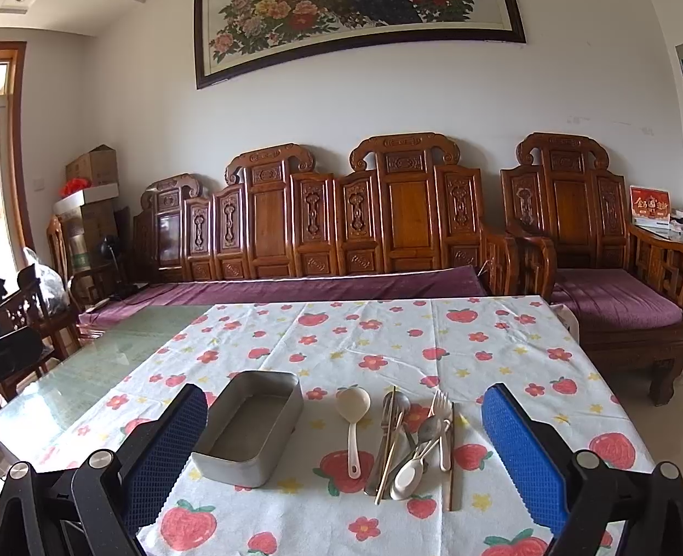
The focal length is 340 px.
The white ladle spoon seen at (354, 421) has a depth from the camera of 0.48 meters.
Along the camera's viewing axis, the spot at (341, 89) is 1.49 meters out.
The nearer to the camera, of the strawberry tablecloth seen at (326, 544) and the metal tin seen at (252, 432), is the strawberry tablecloth.
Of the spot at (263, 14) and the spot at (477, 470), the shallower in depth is the spot at (477, 470).
